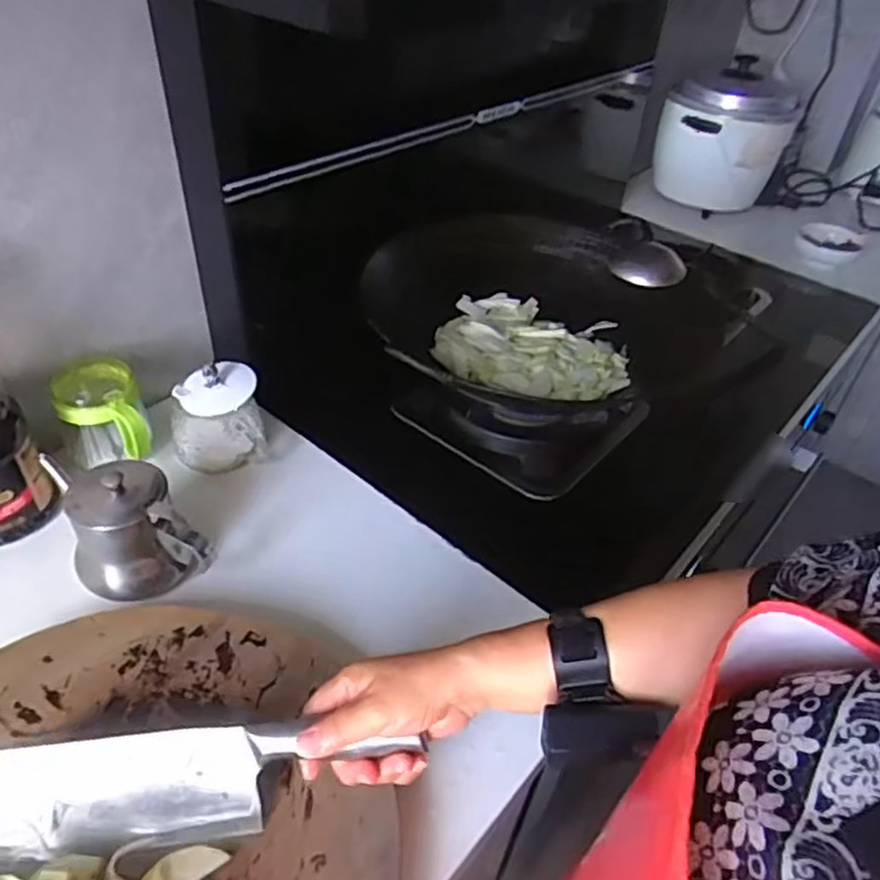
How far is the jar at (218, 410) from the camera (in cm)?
74.7
